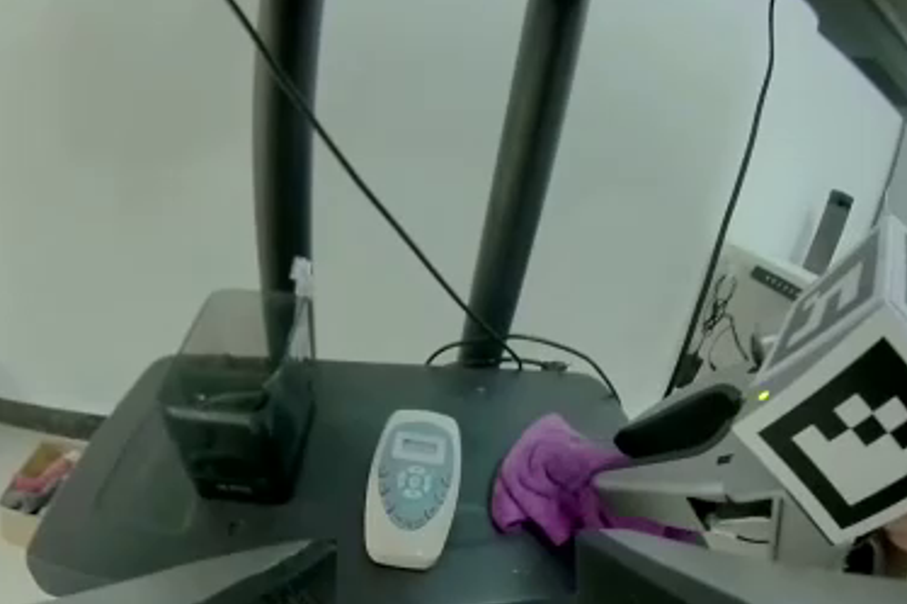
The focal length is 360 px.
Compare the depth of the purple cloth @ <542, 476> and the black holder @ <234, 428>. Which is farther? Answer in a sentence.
Depth comparison of the purple cloth @ <542, 476> and the black holder @ <234, 428>: the farther is the purple cloth.
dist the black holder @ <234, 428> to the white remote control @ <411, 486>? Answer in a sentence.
From the black holder @ <234, 428> to the white remote control @ <411, 486> it is 110 mm.
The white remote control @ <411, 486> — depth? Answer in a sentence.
The z-distance from the camera to the white remote control @ <411, 486> is 220 mm.
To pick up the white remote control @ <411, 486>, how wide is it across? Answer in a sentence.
Width-wise, the white remote control @ <411, 486> comes in at 55 mm.
